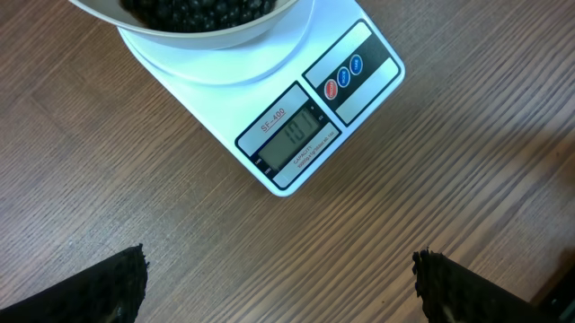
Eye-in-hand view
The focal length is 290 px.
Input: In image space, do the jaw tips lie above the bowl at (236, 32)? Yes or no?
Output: no
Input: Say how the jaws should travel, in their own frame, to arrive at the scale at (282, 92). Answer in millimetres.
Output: left by 4 millimetres / up by 22 millimetres / forward by 151 millimetres
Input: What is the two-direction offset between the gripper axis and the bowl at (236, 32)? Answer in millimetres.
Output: left by 24 millimetres / up by 67 millimetres
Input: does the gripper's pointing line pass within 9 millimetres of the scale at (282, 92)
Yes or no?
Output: no
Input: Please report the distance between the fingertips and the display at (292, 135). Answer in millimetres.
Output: about 142 millimetres
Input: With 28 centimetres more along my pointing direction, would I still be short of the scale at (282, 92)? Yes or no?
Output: no
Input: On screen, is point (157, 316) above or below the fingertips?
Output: below
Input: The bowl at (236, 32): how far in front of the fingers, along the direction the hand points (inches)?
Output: about 3 inches
